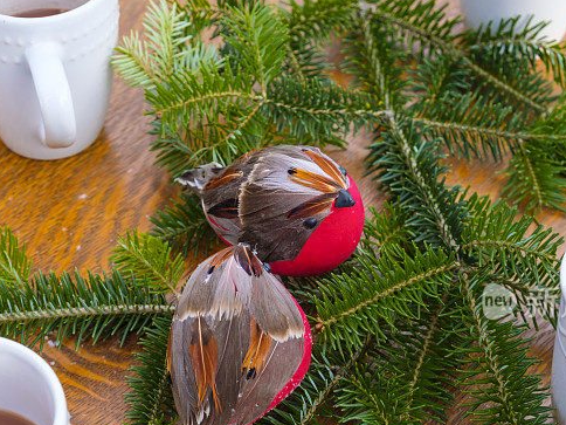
### Estimate how far the fir branch @ (x=45, y=308) lies from the decorative feather bird @ (x=229, y=357) in the physical scene.
13.7 centimetres

### Figure out whether the spot at pixel (x=81, y=156) or the brown feather wing @ (x=209, y=341) is nearer the camera.
the brown feather wing @ (x=209, y=341)

### Estimate the camera's range to the white mug handle @ (x=52, y=95).
79.1 centimetres

### Which is nearer to us in this shot, the spot at pixel (x=84, y=300) or the spot at pixel (x=23, y=398)?
the spot at pixel (x=23, y=398)

### Is the decorative feather bird @ (x=229, y=357) less than 100 centimetres out from the lens? True or false?
true

